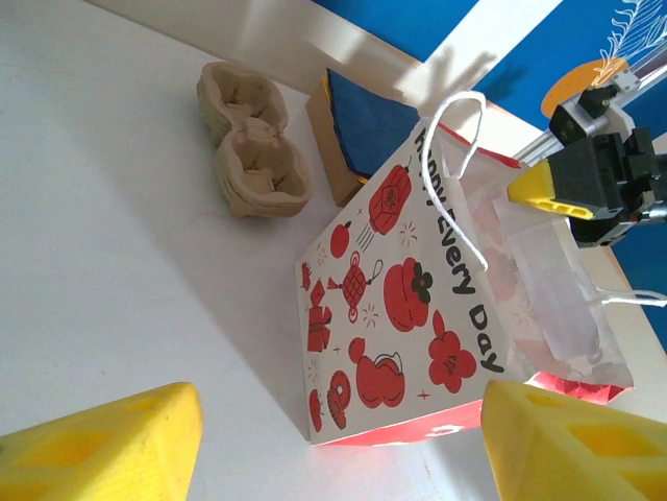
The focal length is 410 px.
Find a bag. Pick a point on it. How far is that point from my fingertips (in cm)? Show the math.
Where the fingertips would meet: pixel (340, 402), depth: about 9.4 cm
Bag: pixel (409, 326), depth: about 30.5 cm
Ahead = object depth - fingertip depth = 30.5 - 9.4 = 21.1 cm
Right of the fingertips: about 5.4 cm
Down from the fingertips: about 2.2 cm
Total distance = sqrt(ahead^2 + right^2 + down^2) = sqrt(21.1^2 + 5.4^2 + 2.2^2) = 21.9 cm
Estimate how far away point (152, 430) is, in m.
0.072
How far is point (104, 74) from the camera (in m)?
0.490
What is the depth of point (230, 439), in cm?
37.2
